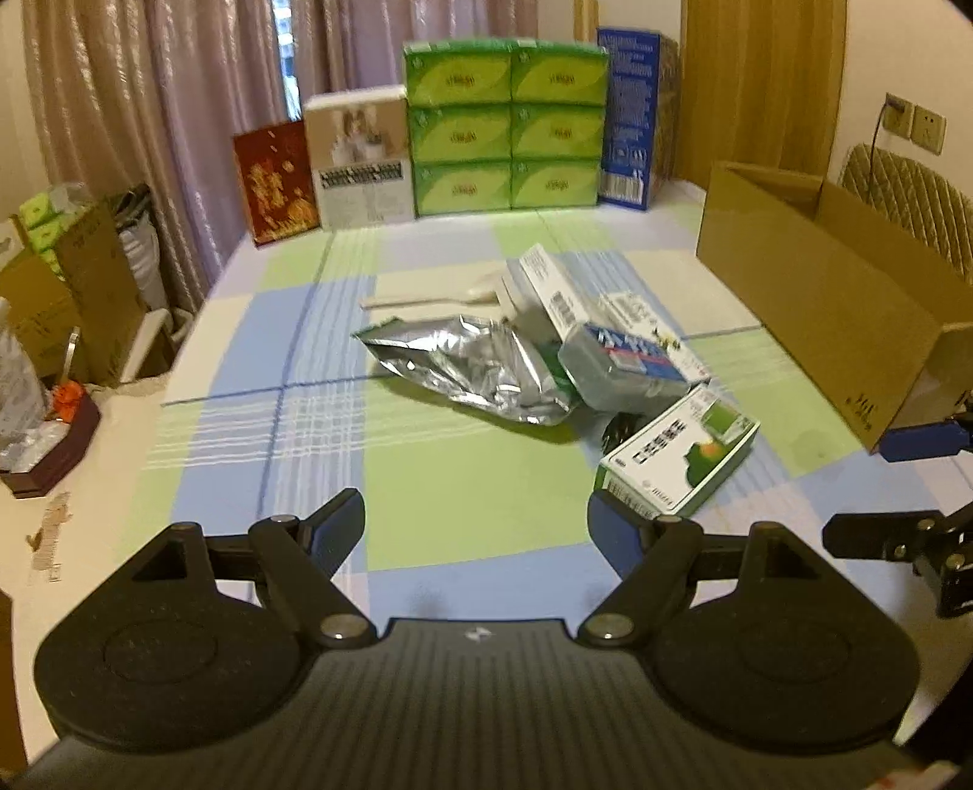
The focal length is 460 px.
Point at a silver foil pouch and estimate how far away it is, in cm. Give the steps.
Pixel: (469, 365)
Edges: (455, 402), (482, 319)
Apparent size = √((482 - 455)² + (402 - 319)²) = 87 px
Actual size ≈ 6.6 cm
Distance from the camera = focal length · actual size / apparent size = 460 · 6.6 / 87 = 34.9 cm
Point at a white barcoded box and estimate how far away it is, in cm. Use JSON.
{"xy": [548, 286], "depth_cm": 34.8}
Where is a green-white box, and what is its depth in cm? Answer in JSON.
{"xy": [678, 459], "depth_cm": 24.9}
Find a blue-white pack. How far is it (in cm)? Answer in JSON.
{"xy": [621, 365], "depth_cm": 26.0}
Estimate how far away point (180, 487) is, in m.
0.276
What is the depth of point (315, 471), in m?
0.290
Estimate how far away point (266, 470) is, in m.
0.292
